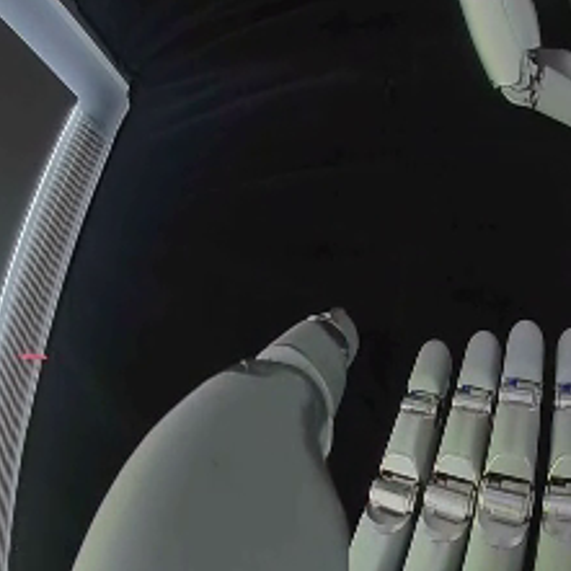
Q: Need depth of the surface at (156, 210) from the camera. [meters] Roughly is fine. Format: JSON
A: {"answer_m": 1.21}
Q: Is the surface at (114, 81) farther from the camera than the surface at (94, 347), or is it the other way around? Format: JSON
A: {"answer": "surface at (114, 81)"}
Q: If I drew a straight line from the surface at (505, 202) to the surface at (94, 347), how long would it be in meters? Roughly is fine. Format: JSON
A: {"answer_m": 1.24}
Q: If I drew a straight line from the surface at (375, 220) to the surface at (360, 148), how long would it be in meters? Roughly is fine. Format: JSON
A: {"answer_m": 0.20}
